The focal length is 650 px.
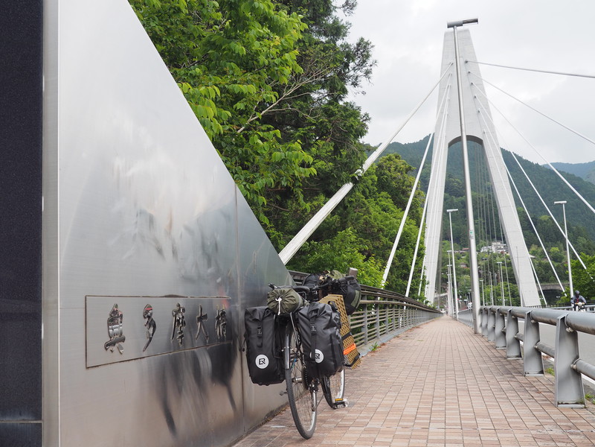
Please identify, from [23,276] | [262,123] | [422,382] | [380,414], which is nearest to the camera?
[23,276]

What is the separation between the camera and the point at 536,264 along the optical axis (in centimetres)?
6588

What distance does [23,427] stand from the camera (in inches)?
83.2

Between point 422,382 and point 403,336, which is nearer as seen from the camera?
point 422,382

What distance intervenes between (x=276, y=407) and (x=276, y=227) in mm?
11451

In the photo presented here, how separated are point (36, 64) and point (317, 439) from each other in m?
2.95

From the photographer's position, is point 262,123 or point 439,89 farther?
point 439,89

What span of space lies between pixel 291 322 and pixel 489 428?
1621 mm

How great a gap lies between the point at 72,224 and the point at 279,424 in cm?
287

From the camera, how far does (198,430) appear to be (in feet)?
11.0

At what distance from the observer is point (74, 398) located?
222cm

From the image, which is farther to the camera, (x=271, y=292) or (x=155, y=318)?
(x=271, y=292)

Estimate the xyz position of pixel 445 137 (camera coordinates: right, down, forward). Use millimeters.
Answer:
(8139, -4736, 35562)

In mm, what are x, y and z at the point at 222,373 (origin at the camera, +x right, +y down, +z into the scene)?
(-441, 884, 3807)

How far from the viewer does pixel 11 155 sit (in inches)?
87.7

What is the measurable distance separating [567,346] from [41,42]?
14.5 ft

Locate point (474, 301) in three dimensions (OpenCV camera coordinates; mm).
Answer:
(4829, 2116, 17562)

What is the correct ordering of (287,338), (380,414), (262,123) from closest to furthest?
1. (287,338)
2. (380,414)
3. (262,123)

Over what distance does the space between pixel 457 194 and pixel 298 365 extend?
73.2m

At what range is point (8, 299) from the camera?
215 cm

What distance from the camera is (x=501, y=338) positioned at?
10547 mm

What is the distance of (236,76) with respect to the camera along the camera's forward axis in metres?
7.86

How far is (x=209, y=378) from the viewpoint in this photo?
3.58 m
